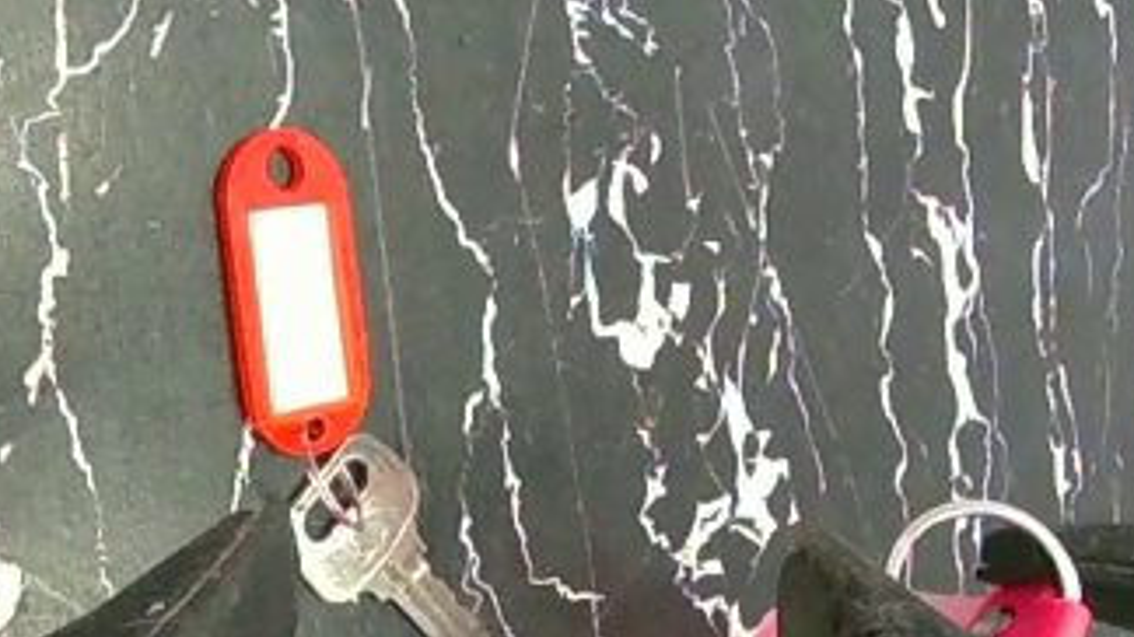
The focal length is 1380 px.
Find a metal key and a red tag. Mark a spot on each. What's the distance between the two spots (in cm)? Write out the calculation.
Metal key: pixel (372, 554), depth ≈ 21.9 cm
Red tag: pixel (285, 201), depth ≈ 20.3 cm
Offset across the image ≈ 5.5 cm
Depth offset = 21.9 − 20.3 = 1.6 cm
Distance = √(offset across the image² + depth offset²) = √(5.5² + 1.6²) = 5.7 cm
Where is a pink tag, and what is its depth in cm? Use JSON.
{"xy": [1034, 624], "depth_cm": 21.3}
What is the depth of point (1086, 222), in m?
0.427
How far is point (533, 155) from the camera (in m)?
0.245
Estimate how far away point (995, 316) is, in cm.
38.1
